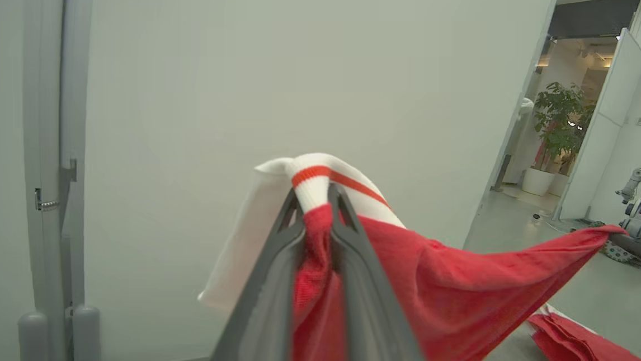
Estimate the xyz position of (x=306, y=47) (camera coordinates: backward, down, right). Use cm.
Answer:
(-45.1, -22.2, -2.4)

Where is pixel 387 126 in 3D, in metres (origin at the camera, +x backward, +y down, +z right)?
(-0.578, -0.113, 0.141)

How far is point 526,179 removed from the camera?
4.08 metres

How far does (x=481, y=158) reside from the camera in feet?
2.43

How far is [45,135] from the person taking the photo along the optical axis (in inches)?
12.96

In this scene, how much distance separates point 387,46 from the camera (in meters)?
0.52

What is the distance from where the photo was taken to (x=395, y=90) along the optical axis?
0.56m

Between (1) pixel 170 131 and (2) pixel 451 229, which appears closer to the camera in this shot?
(1) pixel 170 131

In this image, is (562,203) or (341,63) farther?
(562,203)

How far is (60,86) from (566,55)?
4896 mm

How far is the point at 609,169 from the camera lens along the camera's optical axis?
2.76 meters

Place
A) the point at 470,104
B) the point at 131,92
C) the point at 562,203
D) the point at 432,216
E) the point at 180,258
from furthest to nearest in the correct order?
the point at 562,203
the point at 432,216
the point at 470,104
the point at 180,258
the point at 131,92

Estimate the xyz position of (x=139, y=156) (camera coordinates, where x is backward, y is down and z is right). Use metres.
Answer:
(-0.395, -0.036, -0.272)

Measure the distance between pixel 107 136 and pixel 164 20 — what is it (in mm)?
182

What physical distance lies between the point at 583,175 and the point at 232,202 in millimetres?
3465

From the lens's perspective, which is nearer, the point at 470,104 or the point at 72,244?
the point at 72,244

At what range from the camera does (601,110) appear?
7.951 ft

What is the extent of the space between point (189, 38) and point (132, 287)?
0.42m

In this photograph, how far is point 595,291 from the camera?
1448 mm

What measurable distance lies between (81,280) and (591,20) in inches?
187.36

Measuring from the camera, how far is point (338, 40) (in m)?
0.47

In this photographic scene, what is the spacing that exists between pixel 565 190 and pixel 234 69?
3.35 metres

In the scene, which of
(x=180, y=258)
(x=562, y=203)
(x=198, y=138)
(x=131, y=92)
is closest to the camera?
(x=131, y=92)
